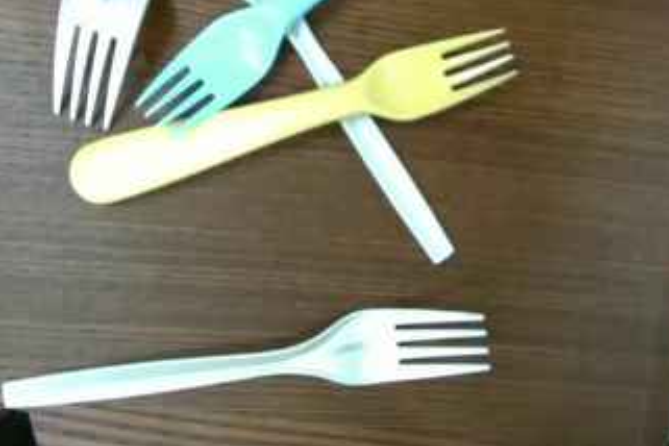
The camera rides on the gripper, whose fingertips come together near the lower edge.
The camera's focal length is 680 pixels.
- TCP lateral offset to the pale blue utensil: Left 4.8 centimetres
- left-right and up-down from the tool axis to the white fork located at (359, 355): Left 0.1 centimetres and down 8.2 centimetres
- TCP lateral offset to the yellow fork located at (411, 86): Right 1.8 centimetres
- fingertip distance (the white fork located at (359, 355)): 14.7 centimetres
